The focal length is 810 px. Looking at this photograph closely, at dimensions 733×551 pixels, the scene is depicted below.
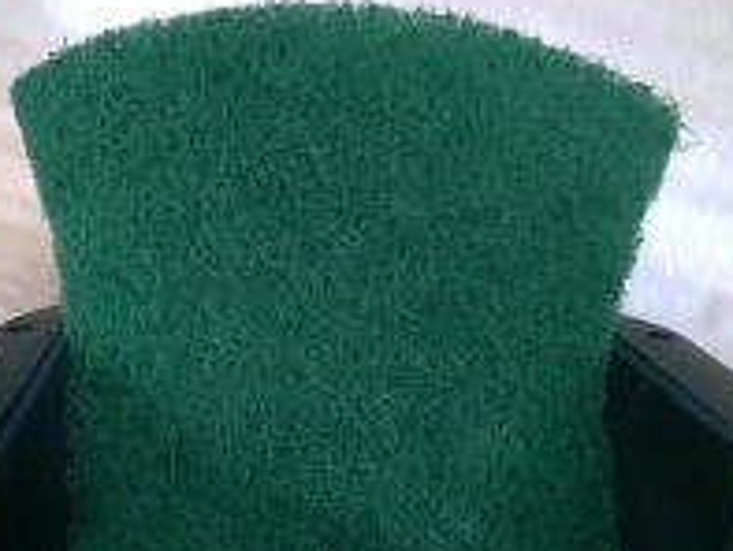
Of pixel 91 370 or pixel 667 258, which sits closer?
pixel 91 370

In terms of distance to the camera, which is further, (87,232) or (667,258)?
(667,258)

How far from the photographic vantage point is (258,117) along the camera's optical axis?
0.080m

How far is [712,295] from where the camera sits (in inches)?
6.10

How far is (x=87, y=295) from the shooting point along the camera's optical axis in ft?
0.264

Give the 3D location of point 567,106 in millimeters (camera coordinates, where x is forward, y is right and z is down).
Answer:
(86, 20, -17)

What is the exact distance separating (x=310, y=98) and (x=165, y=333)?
27mm

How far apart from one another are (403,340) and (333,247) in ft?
0.037

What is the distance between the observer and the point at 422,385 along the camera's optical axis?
8.0 cm

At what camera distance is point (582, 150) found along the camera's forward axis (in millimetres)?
86

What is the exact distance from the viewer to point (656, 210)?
0.156 meters

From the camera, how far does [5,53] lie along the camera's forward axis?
146mm

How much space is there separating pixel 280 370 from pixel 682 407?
38 millimetres

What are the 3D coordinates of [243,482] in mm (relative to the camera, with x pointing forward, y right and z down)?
(77, -12, 20)

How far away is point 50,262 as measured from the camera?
0.141 metres

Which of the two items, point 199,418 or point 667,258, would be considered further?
point 667,258

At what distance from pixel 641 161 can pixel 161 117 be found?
0.050 m

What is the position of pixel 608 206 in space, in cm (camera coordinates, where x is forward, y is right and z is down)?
(8.7, 2.4, -0.7)

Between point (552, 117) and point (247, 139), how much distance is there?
3.1 centimetres

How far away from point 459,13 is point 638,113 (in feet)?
0.251

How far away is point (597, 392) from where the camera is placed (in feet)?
0.292
